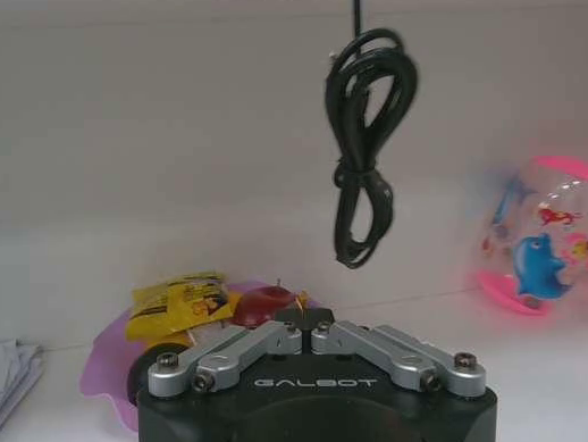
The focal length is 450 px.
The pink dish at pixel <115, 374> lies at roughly fourteen inches from the camera.
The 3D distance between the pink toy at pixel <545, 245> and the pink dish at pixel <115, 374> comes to seventeen inches.
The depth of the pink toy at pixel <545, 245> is eighteen inches.
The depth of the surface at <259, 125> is seventeen inches.
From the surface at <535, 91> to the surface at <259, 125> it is twelve inches.
